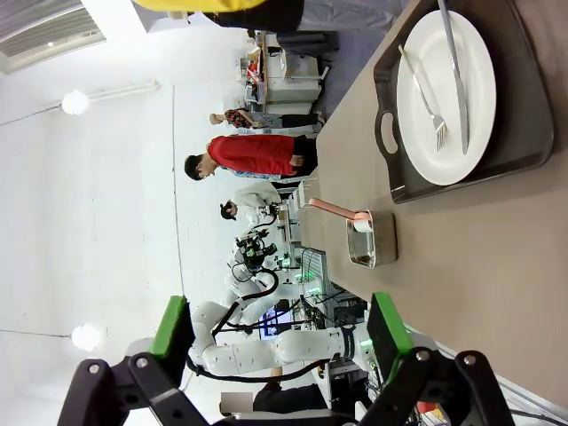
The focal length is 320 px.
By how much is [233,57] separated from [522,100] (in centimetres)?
534.6

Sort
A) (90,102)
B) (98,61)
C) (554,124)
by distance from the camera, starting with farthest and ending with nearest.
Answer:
(90,102) → (98,61) → (554,124)

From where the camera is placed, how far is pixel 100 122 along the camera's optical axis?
4906mm

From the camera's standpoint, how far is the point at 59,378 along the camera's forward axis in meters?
4.017

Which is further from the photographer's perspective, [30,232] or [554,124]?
[30,232]

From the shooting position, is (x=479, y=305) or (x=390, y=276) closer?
(x=479, y=305)

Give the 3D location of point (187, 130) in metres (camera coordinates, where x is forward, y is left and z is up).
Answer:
(5.245, 1.701, 1.506)

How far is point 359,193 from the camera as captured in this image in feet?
2.827

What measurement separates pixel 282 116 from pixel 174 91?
2016 mm

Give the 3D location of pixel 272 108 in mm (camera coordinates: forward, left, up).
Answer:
(5481, 235, 1939)

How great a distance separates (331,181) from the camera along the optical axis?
1140mm

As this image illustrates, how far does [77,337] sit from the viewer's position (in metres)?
3.984

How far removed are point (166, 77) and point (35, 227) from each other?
353.2 centimetres

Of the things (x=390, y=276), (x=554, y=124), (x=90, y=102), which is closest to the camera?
(x=554, y=124)

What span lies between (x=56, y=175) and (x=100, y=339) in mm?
2947

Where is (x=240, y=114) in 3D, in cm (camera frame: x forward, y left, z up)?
(482.6, 70.7, 161.3)

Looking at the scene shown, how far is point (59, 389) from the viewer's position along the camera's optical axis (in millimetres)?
3838

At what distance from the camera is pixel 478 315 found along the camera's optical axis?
0.381 meters

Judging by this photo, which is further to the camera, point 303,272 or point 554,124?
point 303,272

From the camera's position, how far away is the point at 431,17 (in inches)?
14.78

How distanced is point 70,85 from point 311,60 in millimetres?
4196

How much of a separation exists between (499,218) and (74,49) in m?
5.508

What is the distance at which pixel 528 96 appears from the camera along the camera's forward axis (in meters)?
0.262
